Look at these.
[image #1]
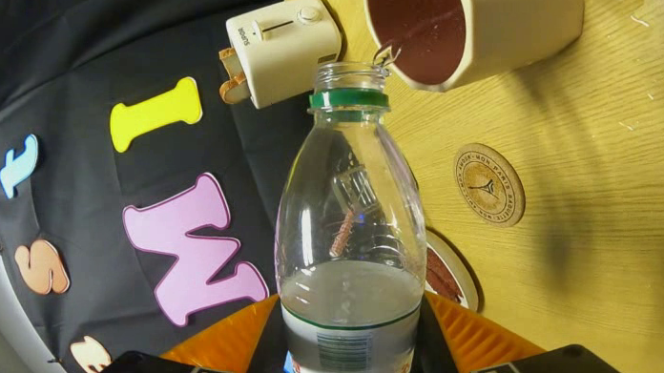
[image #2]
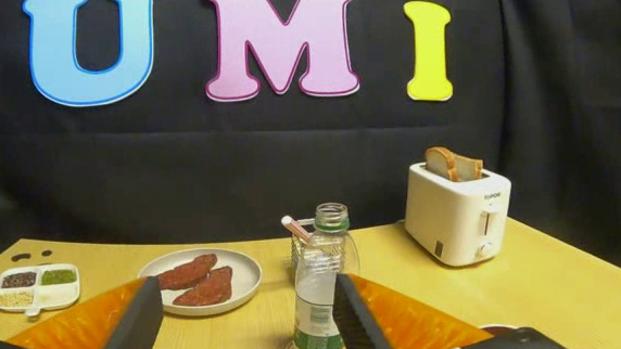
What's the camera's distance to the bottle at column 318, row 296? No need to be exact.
The depth is 12 inches.

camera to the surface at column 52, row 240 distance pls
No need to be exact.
That's 24 inches.

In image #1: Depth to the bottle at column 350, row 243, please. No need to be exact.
Estimated at 4 inches.

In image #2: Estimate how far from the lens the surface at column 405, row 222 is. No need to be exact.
Roughly 31 inches.

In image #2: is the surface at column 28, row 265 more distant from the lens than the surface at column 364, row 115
No.

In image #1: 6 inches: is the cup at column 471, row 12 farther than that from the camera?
No.

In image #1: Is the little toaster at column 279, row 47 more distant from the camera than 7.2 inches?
Yes.

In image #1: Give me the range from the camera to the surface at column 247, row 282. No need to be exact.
About 25 inches from the camera.

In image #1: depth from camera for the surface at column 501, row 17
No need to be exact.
It's 3 inches away.

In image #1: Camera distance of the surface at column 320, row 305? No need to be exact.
That's 4 inches.

